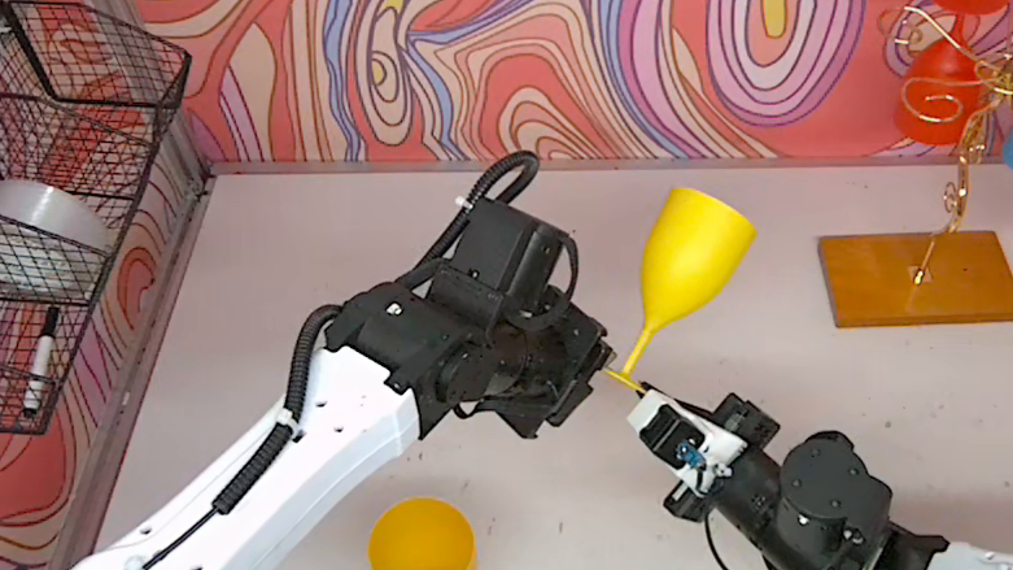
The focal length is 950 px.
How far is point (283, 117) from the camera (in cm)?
121.6
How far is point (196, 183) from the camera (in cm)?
125.7
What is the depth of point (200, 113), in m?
1.207
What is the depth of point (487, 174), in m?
0.618
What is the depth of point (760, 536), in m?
0.682
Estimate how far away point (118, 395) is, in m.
1.071
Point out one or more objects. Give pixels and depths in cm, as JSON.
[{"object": "orange wooden rack base", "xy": [929, 277], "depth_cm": 110.6}]
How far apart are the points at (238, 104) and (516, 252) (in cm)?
75.2
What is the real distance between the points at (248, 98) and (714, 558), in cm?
89.6
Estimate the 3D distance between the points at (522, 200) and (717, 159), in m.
0.631
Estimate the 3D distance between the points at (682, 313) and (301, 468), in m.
0.394
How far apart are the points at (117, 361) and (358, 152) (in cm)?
38.7
